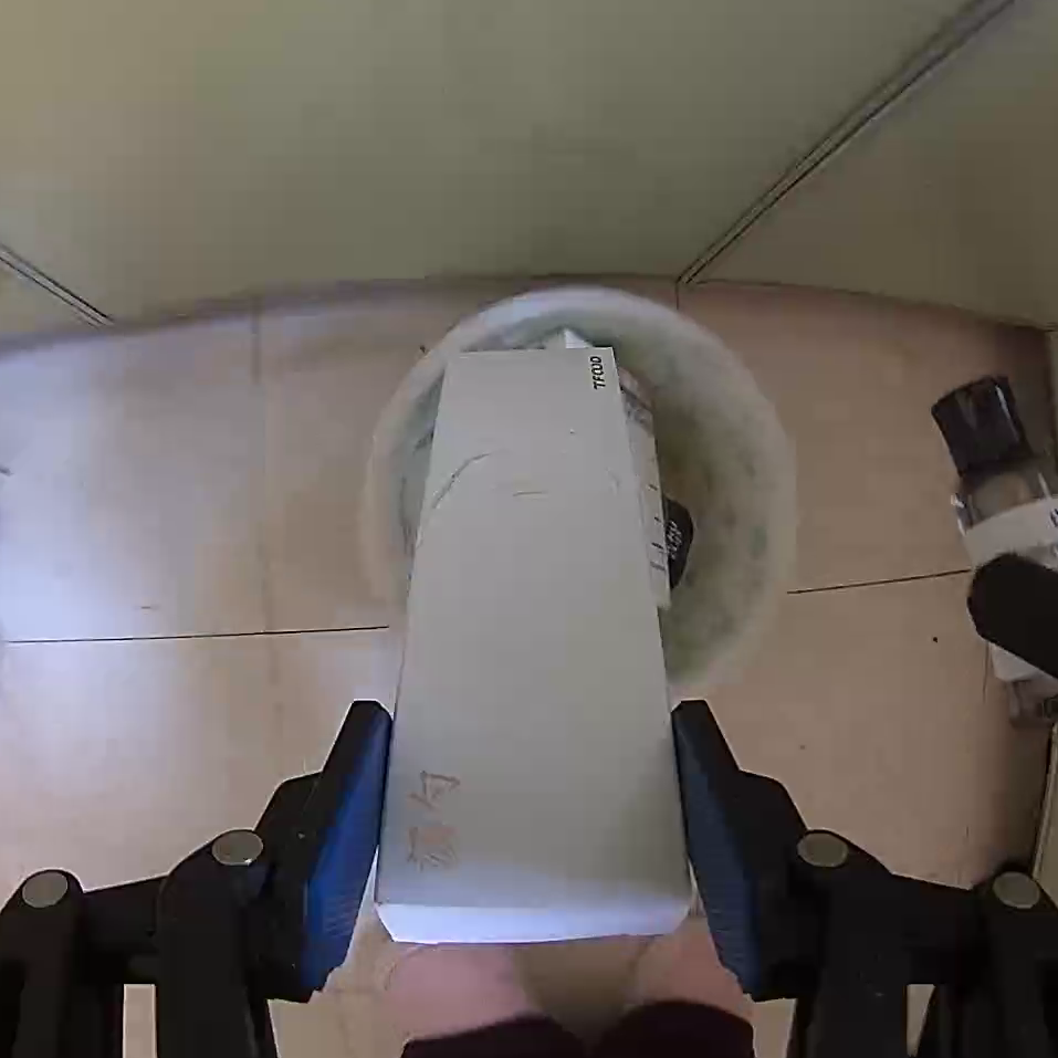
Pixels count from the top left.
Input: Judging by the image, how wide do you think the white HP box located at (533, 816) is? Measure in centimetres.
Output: 4.5 centimetres
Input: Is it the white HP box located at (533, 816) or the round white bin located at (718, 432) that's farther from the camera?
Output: the round white bin
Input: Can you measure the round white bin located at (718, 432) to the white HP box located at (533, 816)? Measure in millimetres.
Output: 218 millimetres
